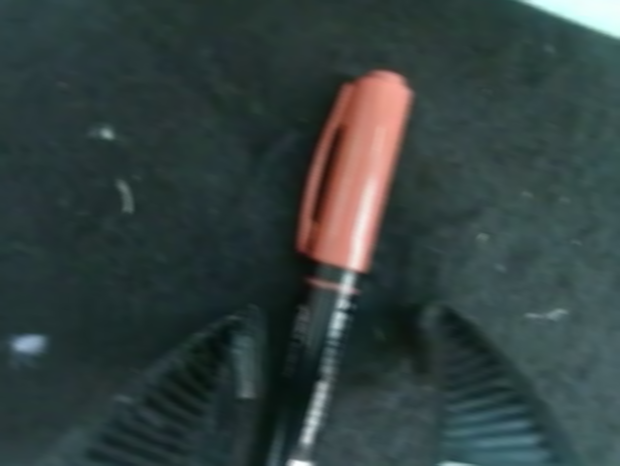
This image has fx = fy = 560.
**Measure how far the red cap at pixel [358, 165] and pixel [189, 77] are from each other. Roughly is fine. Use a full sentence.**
Going straight from the red cap at pixel [358, 165] to pixel [189, 77] covers 45 millimeters.

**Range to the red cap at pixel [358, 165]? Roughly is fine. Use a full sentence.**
The image puts the red cap at pixel [358, 165] at a depth of 128 millimeters.

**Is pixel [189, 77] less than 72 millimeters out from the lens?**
Nope

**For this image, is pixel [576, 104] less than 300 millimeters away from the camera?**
Yep

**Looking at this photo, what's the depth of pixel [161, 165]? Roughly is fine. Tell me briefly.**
The camera sees pixel [161, 165] at a depth of 132 millimeters.

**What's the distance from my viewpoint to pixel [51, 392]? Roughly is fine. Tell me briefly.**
Pixel [51, 392] has a depth from the camera of 129 millimeters.

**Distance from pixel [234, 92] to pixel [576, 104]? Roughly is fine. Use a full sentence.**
A string stretched from pixel [576, 104] to pixel [234, 92] would measure 85 millimeters.

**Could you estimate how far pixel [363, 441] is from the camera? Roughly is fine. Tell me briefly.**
Pixel [363, 441] is at a depth of 138 millimeters.

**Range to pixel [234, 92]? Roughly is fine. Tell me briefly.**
The range from the camera to pixel [234, 92] is 134 millimeters.

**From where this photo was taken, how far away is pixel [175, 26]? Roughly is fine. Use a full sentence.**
From the viewpoint of this photo, pixel [175, 26] is 132 millimeters away.

